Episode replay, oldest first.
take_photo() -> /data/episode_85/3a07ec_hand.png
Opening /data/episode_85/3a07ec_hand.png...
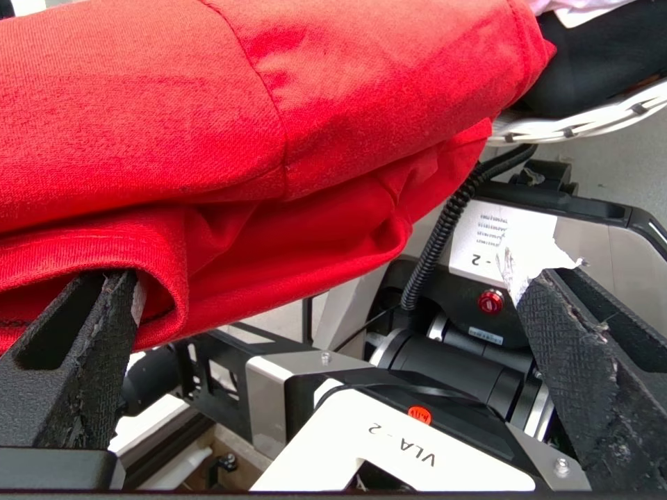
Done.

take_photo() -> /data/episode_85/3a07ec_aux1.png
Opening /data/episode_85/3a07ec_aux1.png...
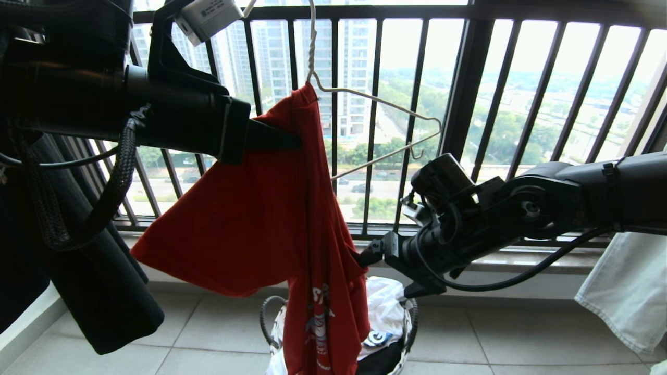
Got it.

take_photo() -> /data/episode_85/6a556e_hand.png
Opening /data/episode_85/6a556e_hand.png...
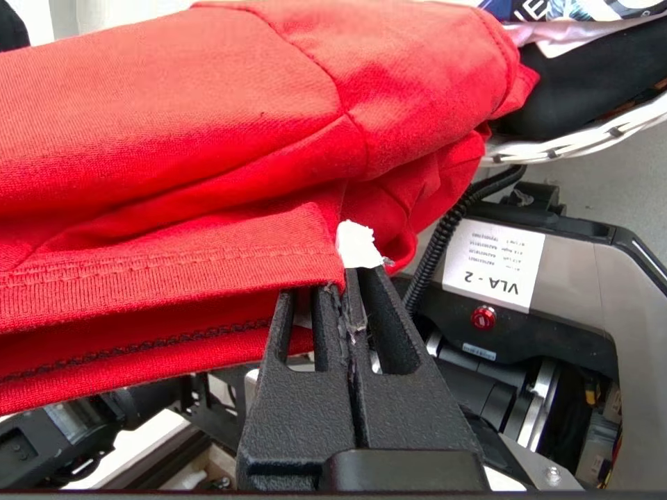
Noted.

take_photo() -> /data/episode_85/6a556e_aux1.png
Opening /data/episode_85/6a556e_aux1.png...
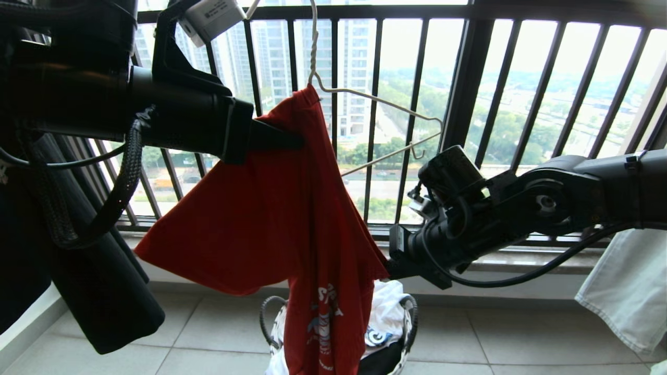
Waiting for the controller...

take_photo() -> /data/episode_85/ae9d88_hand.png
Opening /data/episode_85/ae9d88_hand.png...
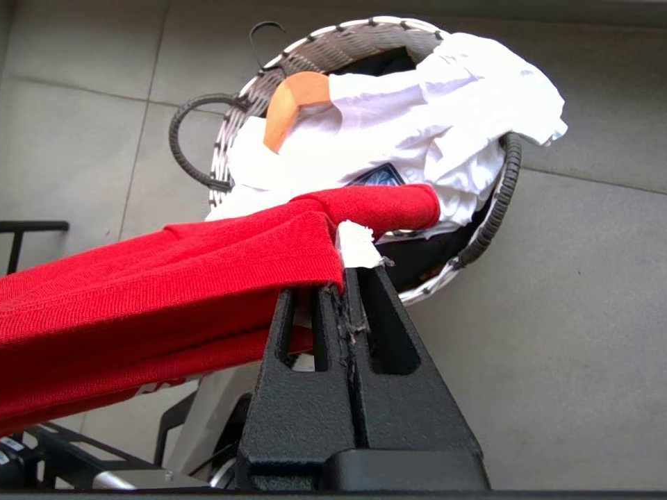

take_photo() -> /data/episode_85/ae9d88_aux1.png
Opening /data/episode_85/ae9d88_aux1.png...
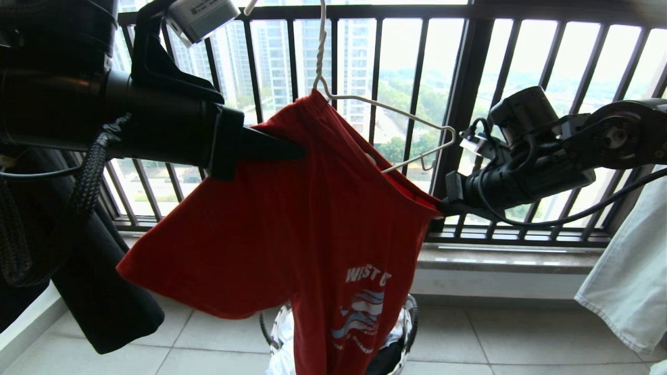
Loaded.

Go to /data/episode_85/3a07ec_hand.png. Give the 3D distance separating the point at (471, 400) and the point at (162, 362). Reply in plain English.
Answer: A string stretched from the point at (471, 400) to the point at (162, 362) would measure 34.1 centimetres.
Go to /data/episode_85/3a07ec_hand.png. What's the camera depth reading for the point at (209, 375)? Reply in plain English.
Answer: The camera is separated from the point at (209, 375) by 53.3 centimetres.
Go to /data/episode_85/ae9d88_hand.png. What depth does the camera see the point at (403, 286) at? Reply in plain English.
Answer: Seen from the camera, the point at (403, 286) lies at a depth of 54.6 centimetres.
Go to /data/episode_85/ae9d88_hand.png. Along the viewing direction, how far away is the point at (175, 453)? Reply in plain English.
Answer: The camera sees the point at (175, 453) at a depth of 76.0 centimetres.
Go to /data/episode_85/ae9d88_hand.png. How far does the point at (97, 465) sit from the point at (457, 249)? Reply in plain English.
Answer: The 3D distance between the point at (457, 249) and the point at (97, 465) comes to 50.3 centimetres.
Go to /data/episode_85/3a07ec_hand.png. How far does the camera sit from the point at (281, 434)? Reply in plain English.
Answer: Relative to the camera, the point at (281, 434) sits at a depth of 47.0 centimetres.
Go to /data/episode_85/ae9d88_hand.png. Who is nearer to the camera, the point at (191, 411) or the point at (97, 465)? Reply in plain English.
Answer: Looking at the point at (191, 411) and the point at (97, 465), the camera sits closer to the point at (97, 465).
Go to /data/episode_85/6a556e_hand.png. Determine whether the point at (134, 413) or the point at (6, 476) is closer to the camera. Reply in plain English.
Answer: Looking at the point at (134, 413) and the point at (6, 476), what sits nearer the lens is the point at (6, 476).
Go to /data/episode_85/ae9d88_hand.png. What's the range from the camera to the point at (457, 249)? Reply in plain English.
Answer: From where the picture was taken, the point at (457, 249) is about 51.9 centimetres away.
